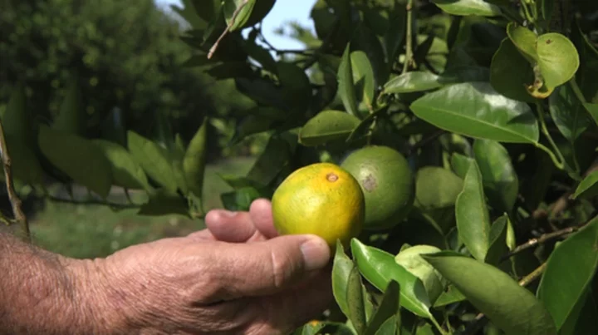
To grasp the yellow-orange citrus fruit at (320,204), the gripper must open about 0.066 m.
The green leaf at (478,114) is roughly 0.038 m across.
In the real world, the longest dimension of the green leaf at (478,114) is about 0.083 m.
